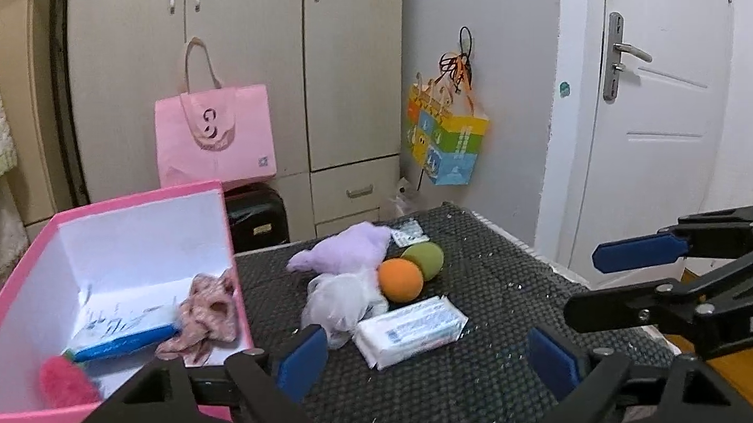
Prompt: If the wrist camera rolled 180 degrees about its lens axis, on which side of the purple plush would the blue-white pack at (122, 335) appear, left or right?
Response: right

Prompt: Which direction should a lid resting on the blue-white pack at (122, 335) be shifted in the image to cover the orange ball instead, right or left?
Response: right

